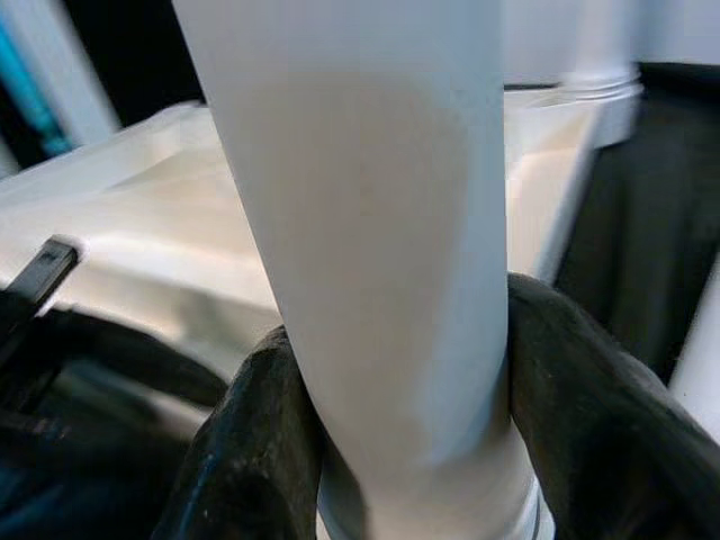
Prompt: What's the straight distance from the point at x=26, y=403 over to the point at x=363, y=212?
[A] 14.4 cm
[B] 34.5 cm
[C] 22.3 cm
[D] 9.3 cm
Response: A

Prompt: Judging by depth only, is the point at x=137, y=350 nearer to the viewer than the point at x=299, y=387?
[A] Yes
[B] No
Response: B

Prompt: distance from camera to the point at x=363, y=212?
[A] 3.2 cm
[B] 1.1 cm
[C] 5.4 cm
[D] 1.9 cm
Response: C

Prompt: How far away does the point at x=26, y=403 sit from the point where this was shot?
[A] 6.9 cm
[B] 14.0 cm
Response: B

